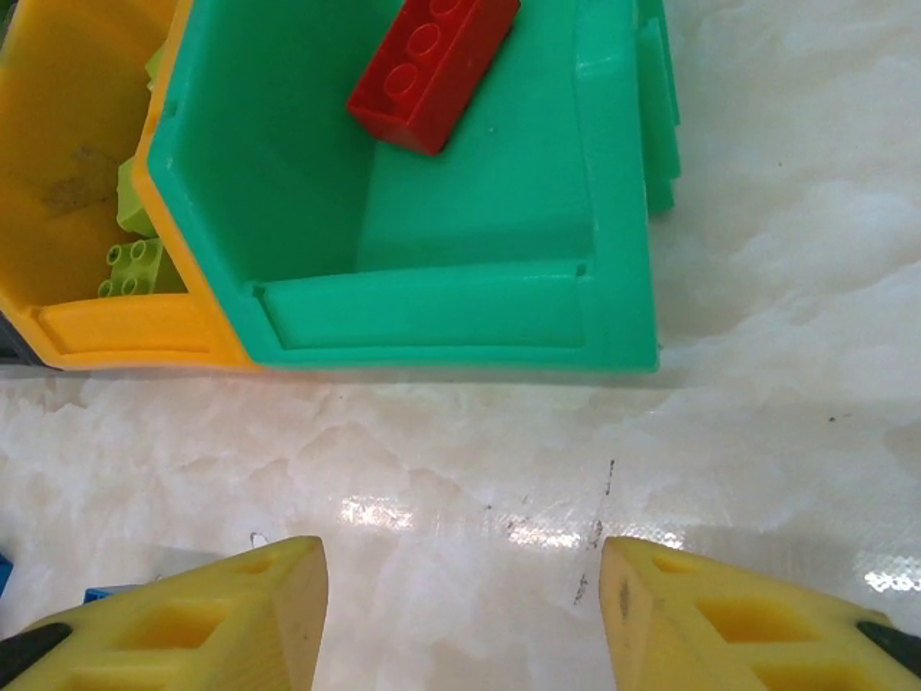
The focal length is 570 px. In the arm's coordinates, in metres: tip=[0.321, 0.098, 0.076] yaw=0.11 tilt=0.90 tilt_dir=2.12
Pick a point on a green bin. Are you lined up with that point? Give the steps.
Green bin: at (433, 308)
Spot straight below the gripper: (581, 559)
Error right in the picture ≈ -0.021 m
Error up in the picture ≈ 0.059 m
Picture right, in the arm's axes = (cos(yaw), sin(yaw)) = (cos(0.11), sin(0.11)) = (0.994, 0.110)
Picture up, in the arm's axes = (-sin(yaw), cos(yaw)) = (-0.110, 0.994)
Move = error right * picture right + error up * picture up = -0.021 * (0.994, 0.110) + 0.059 * (-0.110, 0.994) = (-0.027, 0.056) m
New position = tip + move = (0.321, 0.098) + (-0.027, 0.056) = (0.294, 0.154) m
Distance to move = sqrt((-0.027)^2 + 0.056^2) = 0.062 m
Lined up (within 0.02 m)? 0.062 >= 0.02, so no
